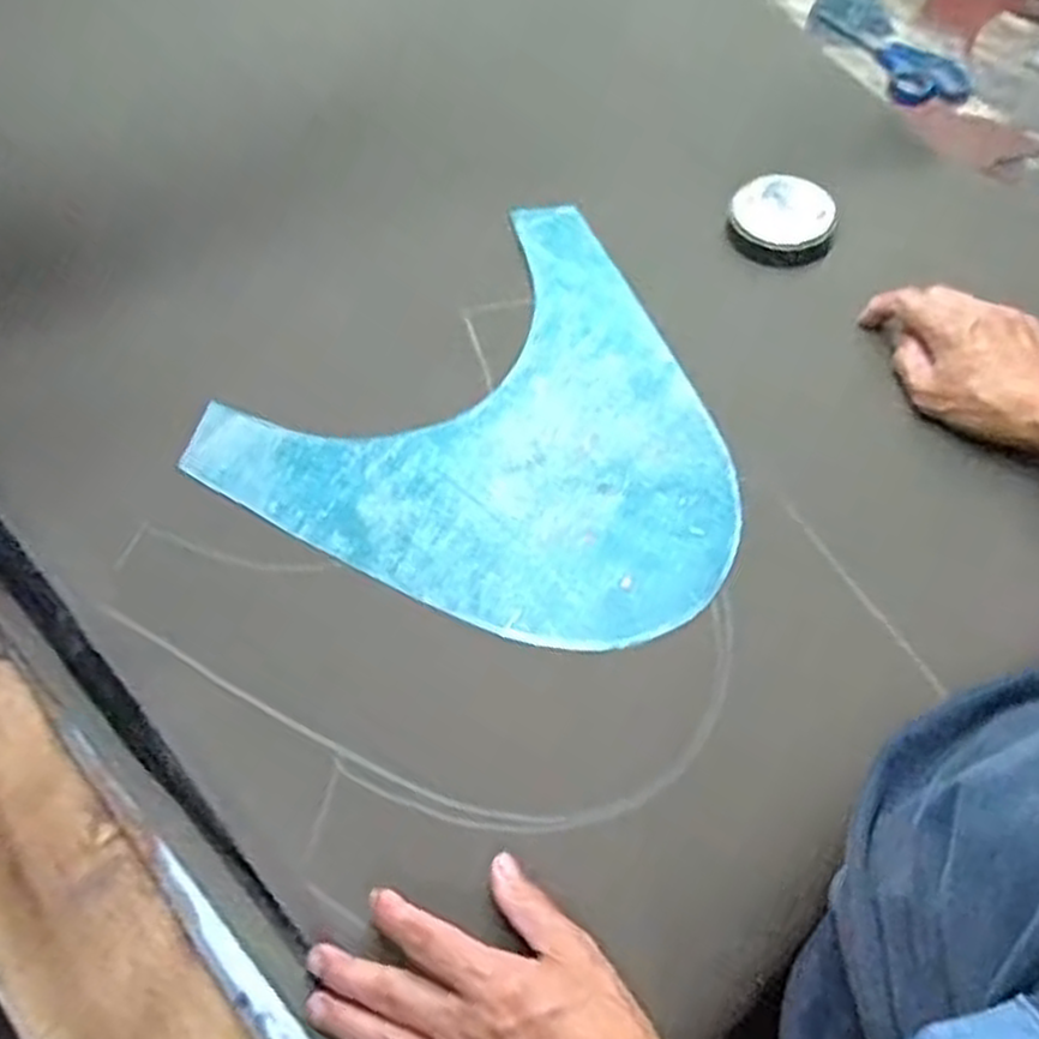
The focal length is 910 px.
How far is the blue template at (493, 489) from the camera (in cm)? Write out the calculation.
Opposite edges: (177, 469), (580, 213)
Actual span ≈ 31.5 cm
Span in the image = sqrt((580 - 177)^2 + (469 - 213)^2) = 477 px
Distance = focal length * actual span / span in the image = 910 * 31.5 / 477 = 60.1 cm
